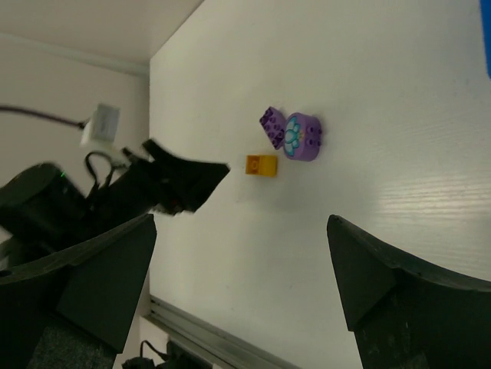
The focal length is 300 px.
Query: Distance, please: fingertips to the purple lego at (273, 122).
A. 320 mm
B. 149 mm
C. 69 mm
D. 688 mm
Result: A
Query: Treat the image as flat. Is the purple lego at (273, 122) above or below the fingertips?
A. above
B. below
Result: A
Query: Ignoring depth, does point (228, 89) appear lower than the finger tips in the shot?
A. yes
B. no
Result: B
